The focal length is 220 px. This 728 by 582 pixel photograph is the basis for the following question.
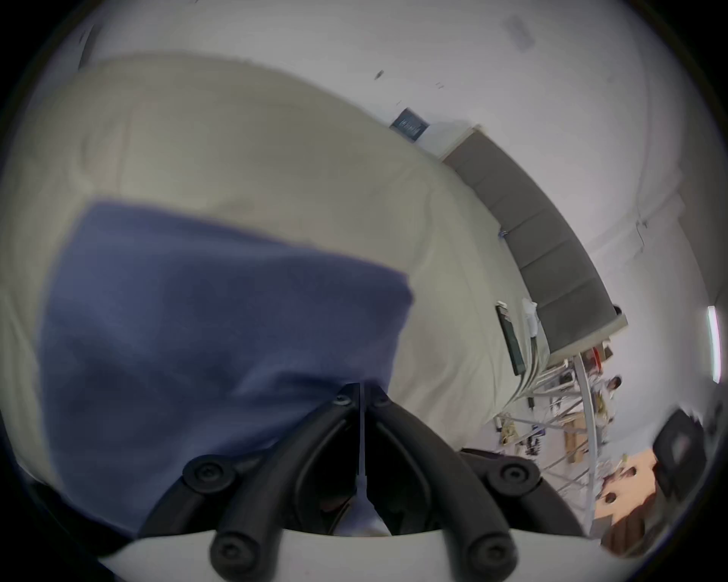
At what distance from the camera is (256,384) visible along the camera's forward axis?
114 millimetres

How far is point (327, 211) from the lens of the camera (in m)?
0.22

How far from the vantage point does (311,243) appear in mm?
192

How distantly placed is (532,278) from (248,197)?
861 mm

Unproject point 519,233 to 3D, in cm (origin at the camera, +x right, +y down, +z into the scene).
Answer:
(61.5, -23.3, 69.2)

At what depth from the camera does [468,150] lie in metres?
0.91

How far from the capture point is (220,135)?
18.2cm

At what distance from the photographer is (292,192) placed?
20.4cm

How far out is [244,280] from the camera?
0.13 meters

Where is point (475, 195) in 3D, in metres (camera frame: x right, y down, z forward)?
(0.518, -0.450, 0.855)

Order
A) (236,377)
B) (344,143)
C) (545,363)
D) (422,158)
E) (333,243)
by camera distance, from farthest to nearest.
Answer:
1. (422,158)
2. (545,363)
3. (344,143)
4. (333,243)
5. (236,377)

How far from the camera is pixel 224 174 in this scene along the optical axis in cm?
16.7

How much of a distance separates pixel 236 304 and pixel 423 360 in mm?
183

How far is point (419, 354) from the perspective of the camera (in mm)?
216

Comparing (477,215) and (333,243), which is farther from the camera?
(477,215)

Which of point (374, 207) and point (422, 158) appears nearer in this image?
point (374, 207)

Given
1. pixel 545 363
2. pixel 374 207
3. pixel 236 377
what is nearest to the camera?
pixel 236 377

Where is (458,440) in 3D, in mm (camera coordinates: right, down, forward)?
(110, 173, 198)

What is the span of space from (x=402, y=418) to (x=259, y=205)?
0.20 metres

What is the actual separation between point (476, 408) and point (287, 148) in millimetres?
428

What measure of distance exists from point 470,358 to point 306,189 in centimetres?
30.4

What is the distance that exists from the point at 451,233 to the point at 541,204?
1.892ft

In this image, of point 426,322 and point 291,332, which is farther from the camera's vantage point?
point 426,322
